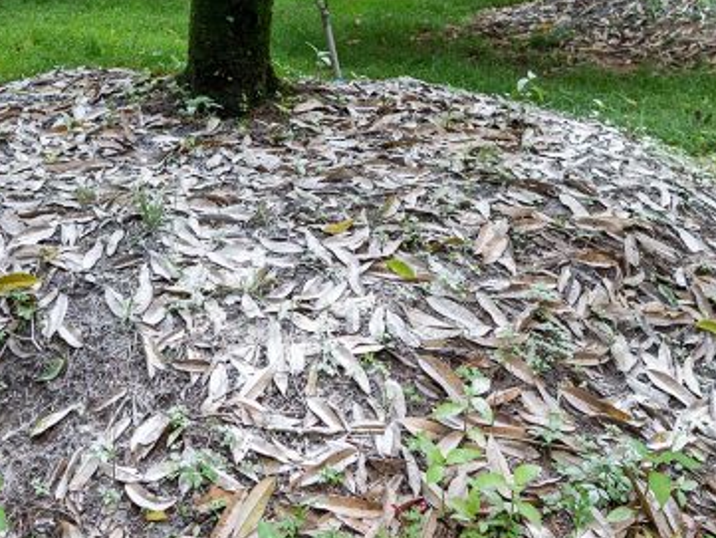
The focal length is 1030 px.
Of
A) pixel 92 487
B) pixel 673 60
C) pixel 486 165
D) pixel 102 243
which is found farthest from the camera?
pixel 673 60

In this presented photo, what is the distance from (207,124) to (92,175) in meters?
0.58

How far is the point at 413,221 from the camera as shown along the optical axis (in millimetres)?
3184

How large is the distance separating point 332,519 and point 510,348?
28.3 inches

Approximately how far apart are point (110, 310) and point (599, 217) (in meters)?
1.56

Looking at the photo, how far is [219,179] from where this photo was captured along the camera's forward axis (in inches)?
131

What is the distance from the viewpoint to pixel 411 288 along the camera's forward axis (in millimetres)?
2916

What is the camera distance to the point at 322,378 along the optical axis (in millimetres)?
2644

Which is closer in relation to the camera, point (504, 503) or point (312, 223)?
point (504, 503)

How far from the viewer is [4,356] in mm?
2636

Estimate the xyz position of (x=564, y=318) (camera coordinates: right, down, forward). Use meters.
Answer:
(0.55, 0.13, 2.93)

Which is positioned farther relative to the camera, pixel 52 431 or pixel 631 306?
pixel 631 306

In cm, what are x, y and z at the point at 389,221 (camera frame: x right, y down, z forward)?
(9, -15, 317)

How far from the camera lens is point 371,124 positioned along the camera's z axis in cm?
392

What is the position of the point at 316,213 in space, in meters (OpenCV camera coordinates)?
(-0.14, -0.17, 3.18)

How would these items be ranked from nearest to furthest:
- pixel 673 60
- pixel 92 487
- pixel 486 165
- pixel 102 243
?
pixel 92 487, pixel 102 243, pixel 486 165, pixel 673 60

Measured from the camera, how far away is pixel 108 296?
2778mm

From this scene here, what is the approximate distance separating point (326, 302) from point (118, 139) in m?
1.22

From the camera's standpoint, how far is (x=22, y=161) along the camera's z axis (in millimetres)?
3410

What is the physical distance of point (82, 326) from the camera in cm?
270

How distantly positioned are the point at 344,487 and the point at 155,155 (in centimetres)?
153

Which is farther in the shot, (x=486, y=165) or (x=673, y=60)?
(x=673, y=60)

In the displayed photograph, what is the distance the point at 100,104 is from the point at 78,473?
77.8 inches
